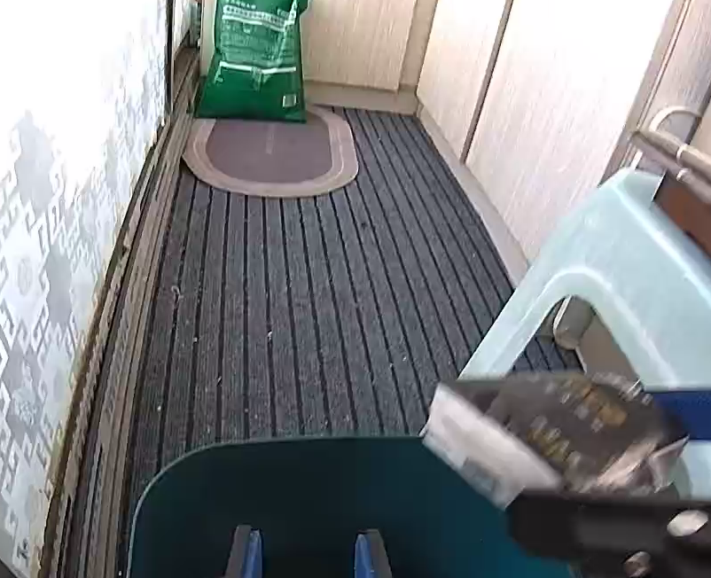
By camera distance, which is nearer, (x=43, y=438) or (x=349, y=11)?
(x=43, y=438)

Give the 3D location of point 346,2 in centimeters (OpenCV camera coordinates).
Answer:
(-0.8, -74.6, 126.5)

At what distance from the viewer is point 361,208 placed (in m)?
1.036

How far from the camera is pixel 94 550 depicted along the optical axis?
0.391 meters

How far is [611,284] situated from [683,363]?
6.8cm

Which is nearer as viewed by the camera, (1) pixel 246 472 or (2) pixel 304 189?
(1) pixel 246 472

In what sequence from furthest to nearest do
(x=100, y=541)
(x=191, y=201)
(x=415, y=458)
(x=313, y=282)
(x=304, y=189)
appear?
1. (x=304, y=189)
2. (x=191, y=201)
3. (x=313, y=282)
4. (x=100, y=541)
5. (x=415, y=458)

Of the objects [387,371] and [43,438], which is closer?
[43,438]

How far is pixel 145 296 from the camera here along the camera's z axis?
70.3cm

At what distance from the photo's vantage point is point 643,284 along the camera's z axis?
0.259 m

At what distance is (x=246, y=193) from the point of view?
101.1 centimetres

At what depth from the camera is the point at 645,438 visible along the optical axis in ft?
0.452

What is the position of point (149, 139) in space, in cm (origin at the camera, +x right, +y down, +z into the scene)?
(-31.7, -25.0, 80.4)

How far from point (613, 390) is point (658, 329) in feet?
0.371

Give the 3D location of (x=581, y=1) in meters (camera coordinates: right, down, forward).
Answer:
(0.343, -0.456, 0.699)

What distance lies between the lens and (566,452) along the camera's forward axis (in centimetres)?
12.3

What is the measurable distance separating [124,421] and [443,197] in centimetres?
81.1

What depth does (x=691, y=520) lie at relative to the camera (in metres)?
0.083

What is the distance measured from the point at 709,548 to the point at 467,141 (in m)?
1.111

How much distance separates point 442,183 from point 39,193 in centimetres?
96.0

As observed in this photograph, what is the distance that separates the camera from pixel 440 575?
357 mm

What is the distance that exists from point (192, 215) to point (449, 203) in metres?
0.519

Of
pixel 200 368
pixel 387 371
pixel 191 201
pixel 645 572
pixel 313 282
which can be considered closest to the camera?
pixel 645 572
